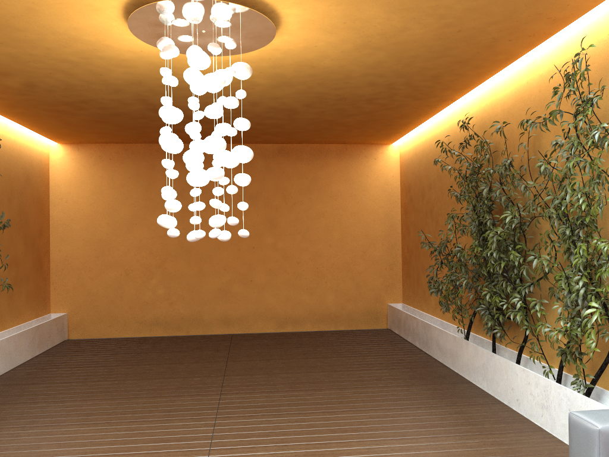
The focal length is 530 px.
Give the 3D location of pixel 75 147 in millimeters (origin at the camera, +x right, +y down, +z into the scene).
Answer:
(-3523, -1251, 8126)

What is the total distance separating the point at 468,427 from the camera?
13.3ft

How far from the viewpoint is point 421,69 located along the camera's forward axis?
480cm

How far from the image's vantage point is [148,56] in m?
4.33

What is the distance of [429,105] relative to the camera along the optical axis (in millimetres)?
6117

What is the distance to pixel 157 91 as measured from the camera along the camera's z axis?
5.37 metres

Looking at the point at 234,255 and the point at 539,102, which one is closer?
the point at 539,102

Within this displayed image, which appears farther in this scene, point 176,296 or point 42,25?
point 176,296

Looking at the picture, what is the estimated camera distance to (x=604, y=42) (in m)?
3.63

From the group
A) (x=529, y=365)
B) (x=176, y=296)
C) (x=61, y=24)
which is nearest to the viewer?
(x=61, y=24)

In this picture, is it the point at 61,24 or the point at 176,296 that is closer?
the point at 61,24

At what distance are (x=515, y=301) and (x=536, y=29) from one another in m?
2.07

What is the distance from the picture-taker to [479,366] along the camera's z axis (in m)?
5.12

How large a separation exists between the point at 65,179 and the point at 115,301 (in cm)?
204

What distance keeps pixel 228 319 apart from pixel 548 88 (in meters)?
5.72

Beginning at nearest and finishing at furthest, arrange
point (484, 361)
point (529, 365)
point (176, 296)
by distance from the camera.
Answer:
point (529, 365), point (484, 361), point (176, 296)

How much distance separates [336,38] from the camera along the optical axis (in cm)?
402

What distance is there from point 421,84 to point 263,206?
3.78m

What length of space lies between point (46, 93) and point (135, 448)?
3.65 metres

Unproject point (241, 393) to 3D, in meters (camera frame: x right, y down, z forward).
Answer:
(-0.60, 1.58, 5.06)

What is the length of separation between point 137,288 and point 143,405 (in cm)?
370

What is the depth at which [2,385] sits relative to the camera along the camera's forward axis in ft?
17.9

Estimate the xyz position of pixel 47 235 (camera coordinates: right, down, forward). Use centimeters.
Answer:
(-388, 10, 798)
